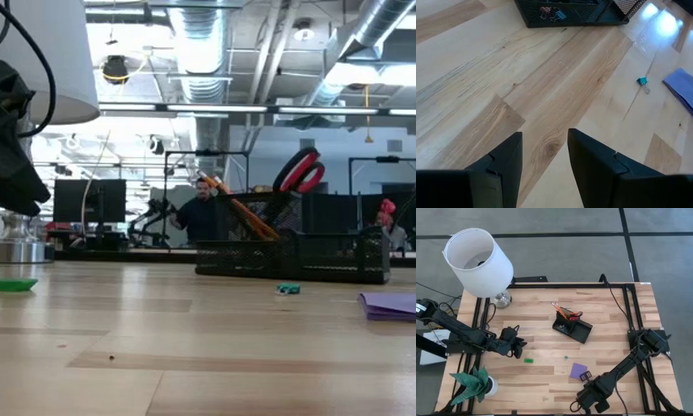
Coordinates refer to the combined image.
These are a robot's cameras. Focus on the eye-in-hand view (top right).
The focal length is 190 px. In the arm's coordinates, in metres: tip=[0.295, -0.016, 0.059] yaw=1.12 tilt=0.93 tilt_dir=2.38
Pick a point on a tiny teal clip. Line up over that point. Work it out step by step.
Tiny teal clip: pixel (642, 83)
Going straight down, the gripper lands at: (513, 163)
Error right in the image ≈ 0.187 m
Error up in the image ≈ 0.126 m
Image right, in the arm's axes = (cos(yaw), sin(yaw)) = (cos(1.12), sin(1.12)) = (0.436, 0.900)
Image up, in the arm's axes = (-sin(yaw), cos(yaw)) = (-0.900, 0.436)
Move = error right × image right + error up × image up = 0.187 × (0.436, 0.900) + 0.126 × (-0.900, 0.436) = (-0.032, 0.223) m
New position = tip + move = (0.295, -0.016) + (-0.032, 0.223) = (0.263, 0.207) m
Length of the move = √((-0.032)² + 0.223²) = 0.225 m
Lined up before the move (within 0.02 m)? 0.225 ≥ 0.02, so no
